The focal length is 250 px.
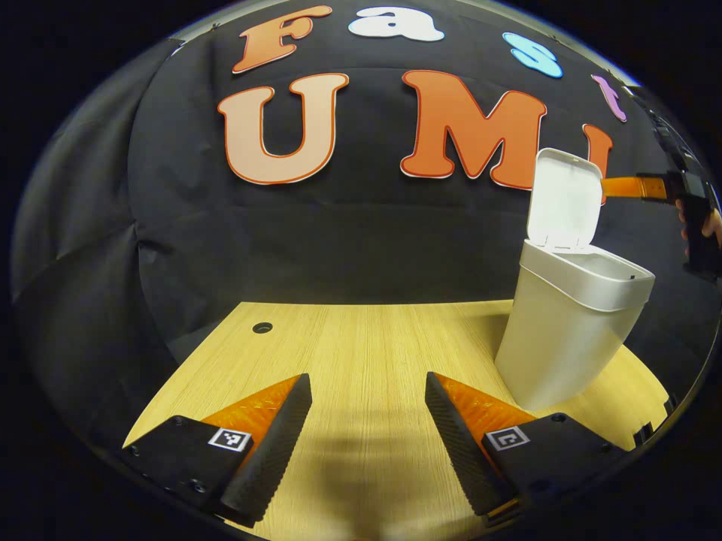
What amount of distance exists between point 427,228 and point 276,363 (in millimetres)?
459

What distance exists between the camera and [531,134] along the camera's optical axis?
381 mm

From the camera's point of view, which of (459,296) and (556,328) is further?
(459,296)

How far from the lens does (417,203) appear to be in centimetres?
49.9

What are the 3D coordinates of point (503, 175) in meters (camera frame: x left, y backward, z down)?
(-0.327, -0.448, -0.253)

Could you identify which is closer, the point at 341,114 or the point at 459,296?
the point at 341,114

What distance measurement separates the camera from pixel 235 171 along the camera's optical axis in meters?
0.455

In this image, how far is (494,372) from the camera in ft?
1.211

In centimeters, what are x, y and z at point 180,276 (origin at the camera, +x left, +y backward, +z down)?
(48.3, -51.3, 1.4)

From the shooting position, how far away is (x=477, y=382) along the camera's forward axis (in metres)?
0.350

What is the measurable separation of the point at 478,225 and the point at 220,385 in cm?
66.9

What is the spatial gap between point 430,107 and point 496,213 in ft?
1.046

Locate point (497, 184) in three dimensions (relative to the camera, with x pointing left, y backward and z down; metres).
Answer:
(-0.314, -0.463, -0.230)

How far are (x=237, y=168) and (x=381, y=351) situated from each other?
1.815 feet

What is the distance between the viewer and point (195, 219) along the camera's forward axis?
1.629 ft

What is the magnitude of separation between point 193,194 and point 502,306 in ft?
2.937

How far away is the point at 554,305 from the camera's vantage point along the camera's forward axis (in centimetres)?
23.8

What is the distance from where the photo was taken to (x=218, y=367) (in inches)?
15.40

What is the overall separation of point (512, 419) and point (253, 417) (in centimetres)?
11.9

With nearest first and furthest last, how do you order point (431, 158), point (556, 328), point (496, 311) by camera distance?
point (556, 328) < point (431, 158) < point (496, 311)

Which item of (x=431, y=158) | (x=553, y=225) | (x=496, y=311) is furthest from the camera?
(x=496, y=311)

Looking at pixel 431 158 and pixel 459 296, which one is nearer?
pixel 431 158

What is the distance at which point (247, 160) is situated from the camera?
444 millimetres
